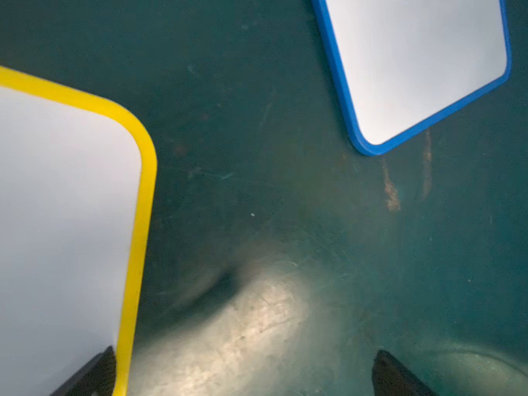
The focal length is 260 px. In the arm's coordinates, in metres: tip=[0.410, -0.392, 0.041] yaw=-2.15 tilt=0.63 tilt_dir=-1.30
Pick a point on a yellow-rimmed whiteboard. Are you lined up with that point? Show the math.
Yellow-rimmed whiteboard: at (17, 165)
Where the gripper would land, going straight down: (219, 319)
Error right in the picture ≈ -0.072 m
Error up in the picture ≈ 0.062 m
Picture right, in the arm's axes = (cos(yaw), sin(yaw)) = (cos(-2.15), sin(-2.15)) = (-0.547, -0.837)
Picture up, in the arm's axes = (-sin(yaw), cos(yaw)) = (0.837, -0.547)
Move = error right * picture right + error up * picture up = -0.072 * (-0.547, -0.837) + 0.062 * (0.837, -0.547) = (0.091, 0.026) m
Target = tip + move = (0.410, -0.392) + (0.091, 0.026) = (0.501, -0.366) m
Length of the move = sqrt(0.091^2 + 0.026^2) = 0.095 m
Lined up (within 0.02 m)? 0.095 >= 0.02, so no
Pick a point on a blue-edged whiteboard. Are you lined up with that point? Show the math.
Blue-edged whiteboard: at (411, 17)
Where the gripper would land, going straight down: (219, 319)
Error right in the picture ≈ 0.127 m
Error up in the picture ≈ 0.160 m
Picture right, in the arm's axes = (cos(yaw), sin(yaw)) = (cos(-2.15), sin(-2.15)) = (-0.547, -0.837)
Picture up, in the arm's axes = (-sin(yaw), cos(yaw)) = (0.837, -0.547)
Move = error right * picture right + error up * picture up = 0.127 * (-0.547, -0.837) + 0.160 * (0.837, -0.547) = (0.064, -0.194) m
Target = tip + move = (0.410, -0.392) + (0.064, -0.194) = (0.474, -0.586) m
Length of the move = sqrt(0.064^2 + (-0.194)^2) = 0.204 m
Lined up (within 0.02 m)? 0.204 >= 0.02, so no
